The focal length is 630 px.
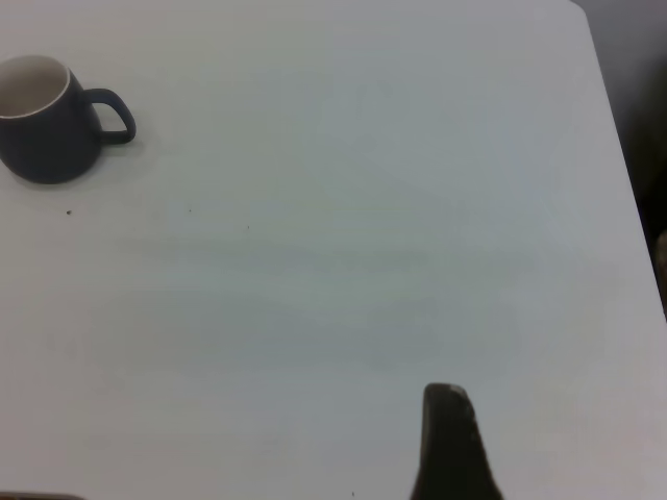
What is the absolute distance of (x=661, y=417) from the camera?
0.476 m

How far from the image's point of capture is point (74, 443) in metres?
0.467

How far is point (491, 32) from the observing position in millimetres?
705

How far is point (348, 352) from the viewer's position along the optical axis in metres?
0.504

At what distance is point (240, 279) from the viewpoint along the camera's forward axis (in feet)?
1.769

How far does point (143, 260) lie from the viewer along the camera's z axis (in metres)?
0.550

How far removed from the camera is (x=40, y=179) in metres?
0.584

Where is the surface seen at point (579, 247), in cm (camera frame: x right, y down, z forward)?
(21.9, -0.7, 55.6)

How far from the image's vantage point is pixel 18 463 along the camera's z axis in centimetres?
45.9

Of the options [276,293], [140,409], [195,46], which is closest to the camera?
[140,409]

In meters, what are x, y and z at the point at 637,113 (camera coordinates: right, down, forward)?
(0.503, -0.232, 1.041)

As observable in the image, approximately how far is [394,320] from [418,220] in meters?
0.104

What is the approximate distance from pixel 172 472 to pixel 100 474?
2.00 inches

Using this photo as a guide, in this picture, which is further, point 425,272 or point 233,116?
point 233,116

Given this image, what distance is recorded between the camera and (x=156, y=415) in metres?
0.478

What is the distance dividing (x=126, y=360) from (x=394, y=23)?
466mm

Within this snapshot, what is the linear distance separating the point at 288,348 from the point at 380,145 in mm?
231

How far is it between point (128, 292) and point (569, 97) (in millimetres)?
471

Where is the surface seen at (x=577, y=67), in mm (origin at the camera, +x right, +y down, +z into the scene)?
(264, -199, 676)

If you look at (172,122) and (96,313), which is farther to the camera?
(172,122)

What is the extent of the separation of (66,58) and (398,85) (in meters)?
0.356

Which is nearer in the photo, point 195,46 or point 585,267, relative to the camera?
point 585,267

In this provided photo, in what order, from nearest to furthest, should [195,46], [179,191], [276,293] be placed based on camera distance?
[276,293] < [179,191] < [195,46]
